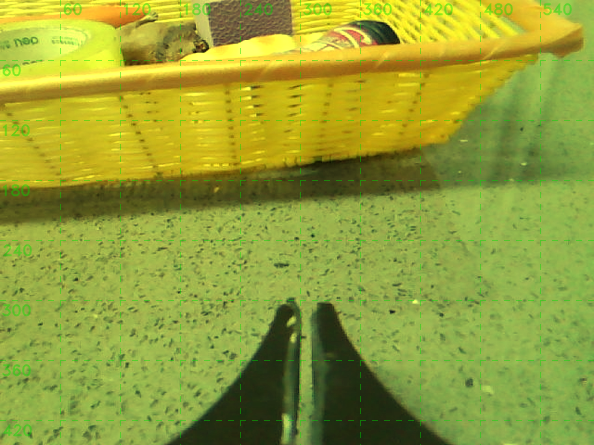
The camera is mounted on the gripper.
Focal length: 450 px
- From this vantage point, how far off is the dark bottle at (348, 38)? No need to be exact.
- Around 243 millimetres.
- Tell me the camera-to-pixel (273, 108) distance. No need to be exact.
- Around 196 millimetres.
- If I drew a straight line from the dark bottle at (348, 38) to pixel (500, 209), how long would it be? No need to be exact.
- Around 118 millimetres.
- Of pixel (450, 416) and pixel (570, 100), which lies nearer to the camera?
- Pixel (450, 416).
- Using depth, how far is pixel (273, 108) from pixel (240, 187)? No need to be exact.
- Around 57 millimetres.
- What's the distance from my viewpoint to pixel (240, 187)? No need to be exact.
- Around 238 millimetres.
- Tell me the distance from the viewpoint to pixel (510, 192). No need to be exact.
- Around 226 millimetres.
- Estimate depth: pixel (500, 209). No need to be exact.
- Around 215 millimetres.
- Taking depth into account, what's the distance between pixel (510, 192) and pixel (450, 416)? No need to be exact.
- Around 128 millimetres.
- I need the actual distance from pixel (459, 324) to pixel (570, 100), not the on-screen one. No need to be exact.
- Around 221 millimetres.
